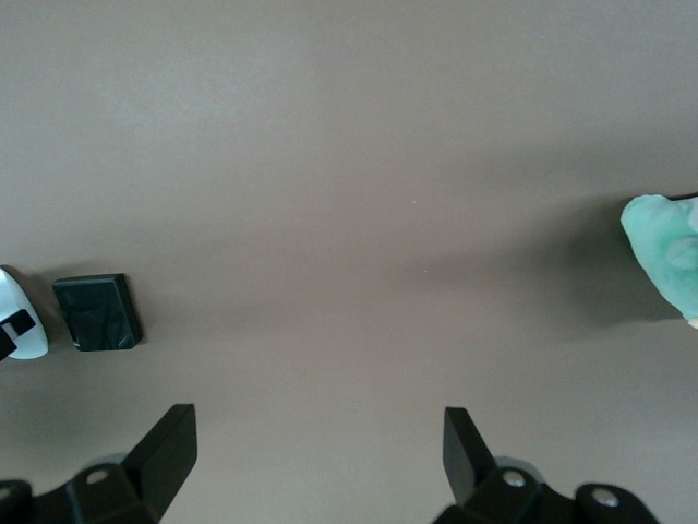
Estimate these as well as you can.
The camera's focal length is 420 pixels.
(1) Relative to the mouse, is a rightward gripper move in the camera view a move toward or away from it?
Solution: away from
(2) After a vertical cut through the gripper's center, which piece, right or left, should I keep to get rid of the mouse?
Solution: right
